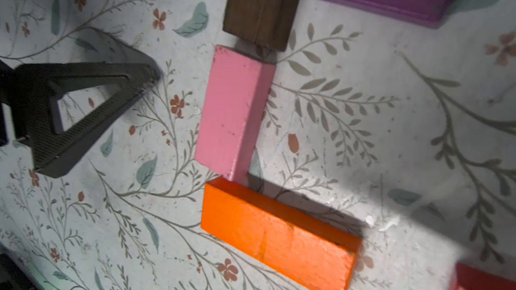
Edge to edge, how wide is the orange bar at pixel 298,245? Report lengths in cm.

roughly 3.1 centimeters

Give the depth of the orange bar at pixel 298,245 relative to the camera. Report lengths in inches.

The orange bar at pixel 298,245 sits about 5.3 inches away.

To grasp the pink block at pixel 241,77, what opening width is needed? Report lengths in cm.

Looks like 3.1 centimeters.

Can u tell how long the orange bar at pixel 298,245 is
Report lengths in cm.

Around 8.8 centimeters long.

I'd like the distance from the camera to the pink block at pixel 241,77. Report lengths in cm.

13.2 centimeters or so.

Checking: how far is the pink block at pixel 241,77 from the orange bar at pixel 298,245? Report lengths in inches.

3.2 inches or so.

